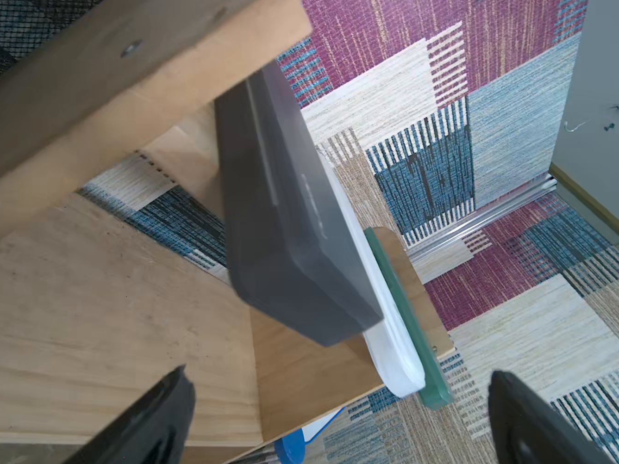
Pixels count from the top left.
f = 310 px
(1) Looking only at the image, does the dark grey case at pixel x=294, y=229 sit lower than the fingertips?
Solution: No
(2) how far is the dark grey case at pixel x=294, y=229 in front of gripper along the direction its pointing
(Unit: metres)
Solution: ~0.011 m
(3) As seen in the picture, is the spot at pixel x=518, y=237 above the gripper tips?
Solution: Yes
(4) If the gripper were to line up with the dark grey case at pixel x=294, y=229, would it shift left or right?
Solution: Left
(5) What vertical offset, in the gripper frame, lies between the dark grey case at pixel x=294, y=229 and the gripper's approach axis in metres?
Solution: Up by 0.046 m
